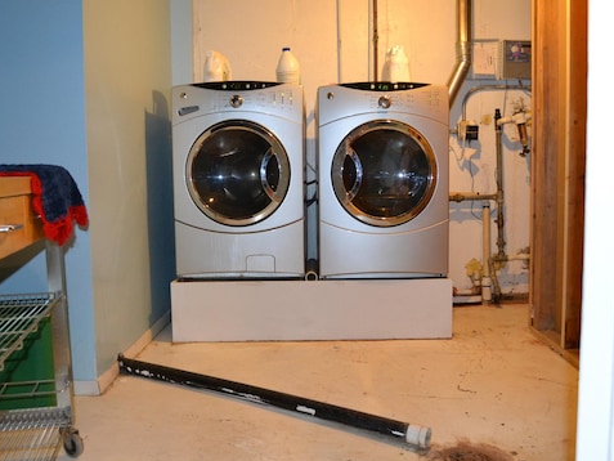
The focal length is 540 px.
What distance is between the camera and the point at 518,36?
327cm

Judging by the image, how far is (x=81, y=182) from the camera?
193cm

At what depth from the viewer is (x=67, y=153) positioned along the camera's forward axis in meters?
1.92

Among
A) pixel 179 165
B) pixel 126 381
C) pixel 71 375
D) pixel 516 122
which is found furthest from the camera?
pixel 516 122

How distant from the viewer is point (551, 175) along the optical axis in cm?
249

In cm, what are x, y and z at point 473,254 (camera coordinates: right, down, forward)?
(104, 15, 334)

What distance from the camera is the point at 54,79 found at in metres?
1.90

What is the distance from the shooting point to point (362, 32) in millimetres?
3259

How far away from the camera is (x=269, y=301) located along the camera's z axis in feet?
8.38

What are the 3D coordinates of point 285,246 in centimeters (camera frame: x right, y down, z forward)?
(-10, 8, 258)

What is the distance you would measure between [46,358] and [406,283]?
1.52 m

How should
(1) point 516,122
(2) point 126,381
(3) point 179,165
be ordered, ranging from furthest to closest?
(1) point 516,122 → (3) point 179,165 → (2) point 126,381

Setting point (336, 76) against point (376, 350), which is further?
point (336, 76)

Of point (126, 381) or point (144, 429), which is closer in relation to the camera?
point (144, 429)

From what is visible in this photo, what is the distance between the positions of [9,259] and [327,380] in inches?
47.5

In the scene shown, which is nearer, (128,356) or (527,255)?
(128,356)

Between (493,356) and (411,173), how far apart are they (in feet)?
3.11

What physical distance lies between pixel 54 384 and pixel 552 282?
6.96ft

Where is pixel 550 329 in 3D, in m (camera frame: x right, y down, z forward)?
(1.18, 0.48, 2.58)

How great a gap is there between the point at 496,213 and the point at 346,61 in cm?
131

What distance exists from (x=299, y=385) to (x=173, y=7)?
7.75 feet

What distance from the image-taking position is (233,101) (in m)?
2.56

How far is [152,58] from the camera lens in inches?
110
